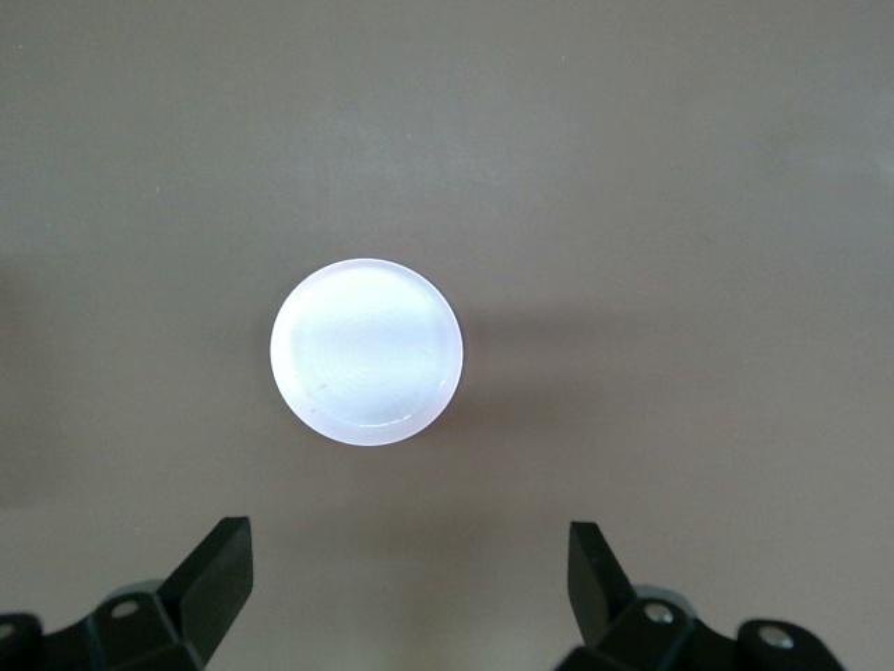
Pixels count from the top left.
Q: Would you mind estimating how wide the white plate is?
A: It's about 18.4 cm across.
